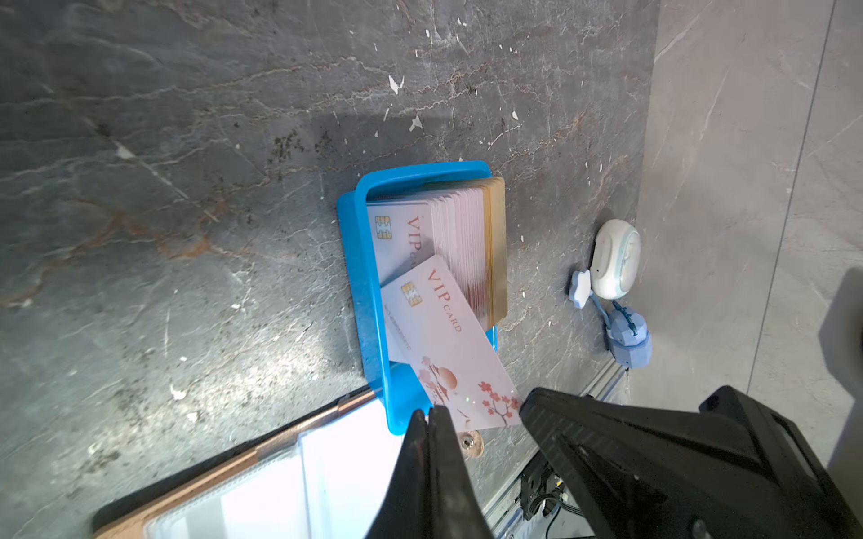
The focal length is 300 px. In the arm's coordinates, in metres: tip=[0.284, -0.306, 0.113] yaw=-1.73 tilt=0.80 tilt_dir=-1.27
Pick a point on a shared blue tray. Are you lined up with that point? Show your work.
Shared blue tray: pixel (365, 289)
Spot straight below the gripper: (312, 337)
Gap right in the picture ≈ 0.014 m
Gap up in the picture ≈ 0.029 m
Picture right, in the arm's axes = (cos(yaw), sin(yaw)) = (cos(-1.73), sin(-1.73)) = (-0.159, -0.987)
Picture up, in the arm's axes = (-sin(yaw), cos(yaw)) = (0.987, -0.159)
Move = gap right × picture right + gap up × picture up = 0.014 × (-0.159, -0.987) + 0.029 × (0.987, -0.159) = (0.026, -0.018) m
Goal = tip + move = (0.284, -0.306) + (0.026, -0.018) = (0.310, -0.324) m
Length of the move = √(0.026² + (-0.018)²) = 0.032 m
Lined up (within 0.02 m)? 0.032 ≥ 0.02, so no
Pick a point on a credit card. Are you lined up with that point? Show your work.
Credit card: pixel (449, 337)
Spot straight below the gripper: (312, 337)
Gap right in the picture ≈ 0.042 m
Gap up in the picture ≈ 0.007 m
Picture right, in the arm's axes = (cos(yaw), sin(yaw)) = (cos(-1.73), sin(-1.73)) = (-0.159, -0.987)
Picture up, in the arm's axes = (-sin(yaw), cos(yaw)) = (0.987, -0.159)
Move = gap right × picture right + gap up × picture up = 0.042 × (-0.159, -0.987) + 0.007 × (0.987, -0.159) = (0.000, -0.043) m
Goal = tip + move = (0.284, -0.306) + (0.000, -0.043) = (0.284, -0.349) m
Length of the move = √(0.000² + (-0.043)²) = 0.043 m
Lined up (within 0.02 m)? 0.043 ≥ 0.02, so no
